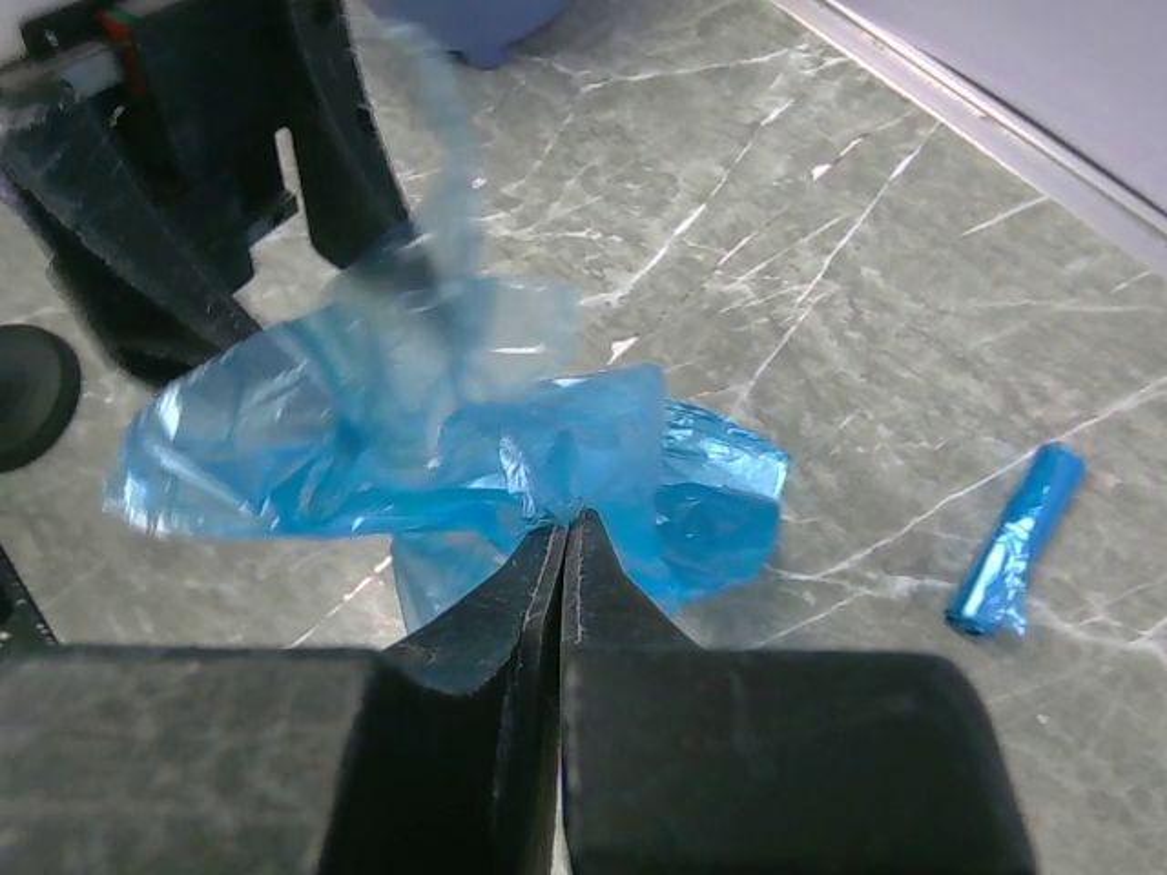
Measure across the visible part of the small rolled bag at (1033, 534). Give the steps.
Actual span ≈ 12.1 cm
Opposite edges: (977, 634), (1078, 458)
Span in the image = √((1078 − 977)² + (634 − 458)²) = 203 px
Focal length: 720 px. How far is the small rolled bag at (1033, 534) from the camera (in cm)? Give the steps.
Distance = focal length × actual span ÷ span in the image = 720 × 12.1 ÷ 203 = 42.9 cm
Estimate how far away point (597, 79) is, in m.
0.56
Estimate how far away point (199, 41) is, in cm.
19.1
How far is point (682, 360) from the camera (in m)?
0.49
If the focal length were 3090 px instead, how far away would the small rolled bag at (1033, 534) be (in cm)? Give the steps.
Distance = focal length × actual span ÷ span in the image = 3090 × 12.1 ÷ 203 = 184.2 cm
